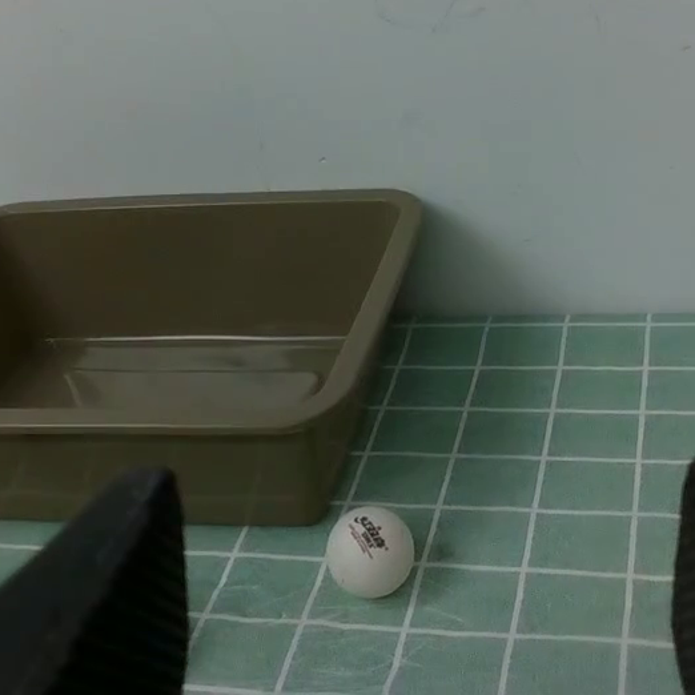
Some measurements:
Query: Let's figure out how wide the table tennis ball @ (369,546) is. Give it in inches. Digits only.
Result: 1.5
